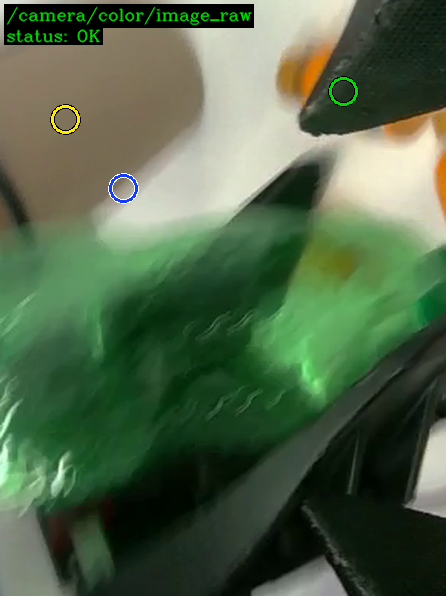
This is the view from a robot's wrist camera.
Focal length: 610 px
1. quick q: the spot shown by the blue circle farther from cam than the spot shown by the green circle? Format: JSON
{"estimate": true}
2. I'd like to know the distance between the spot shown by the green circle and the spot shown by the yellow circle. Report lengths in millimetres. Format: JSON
{"estimate_mm": 394}
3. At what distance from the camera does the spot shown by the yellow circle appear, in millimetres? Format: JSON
{"estimate_mm": 474}
